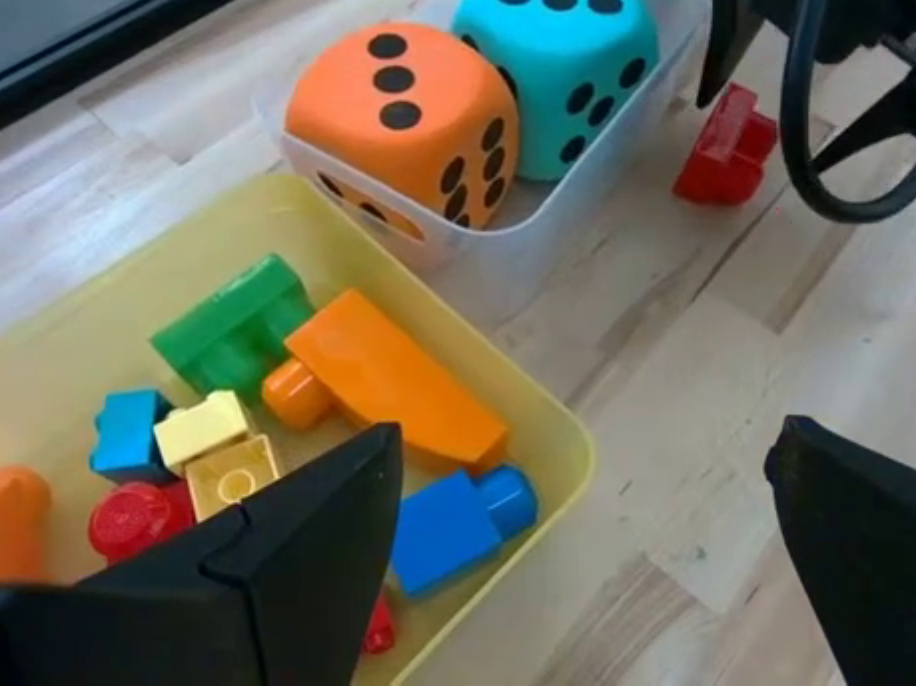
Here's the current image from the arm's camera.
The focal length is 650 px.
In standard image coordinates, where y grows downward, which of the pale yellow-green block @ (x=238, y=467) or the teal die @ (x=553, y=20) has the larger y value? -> the pale yellow-green block
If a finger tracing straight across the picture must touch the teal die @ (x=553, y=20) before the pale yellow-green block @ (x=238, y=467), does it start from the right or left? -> right
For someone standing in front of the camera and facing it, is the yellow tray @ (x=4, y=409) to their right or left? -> right
